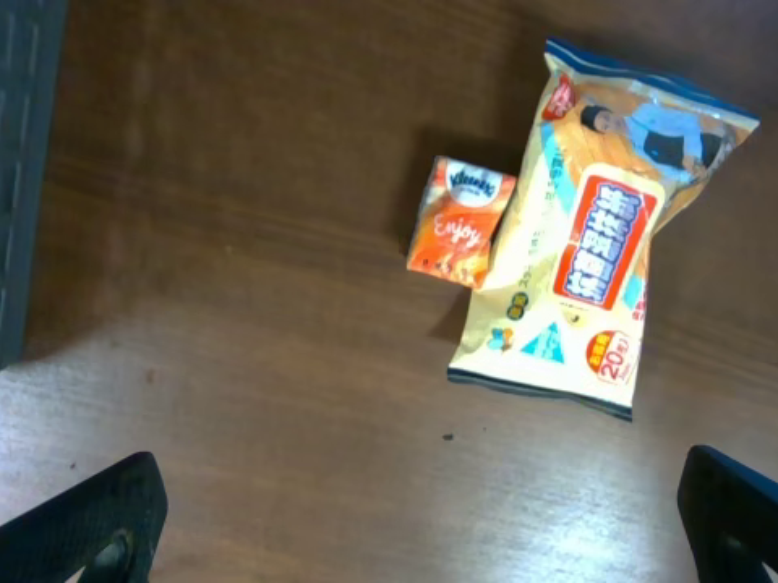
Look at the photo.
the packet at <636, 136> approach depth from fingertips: 245 millimetres.
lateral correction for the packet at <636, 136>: Right.
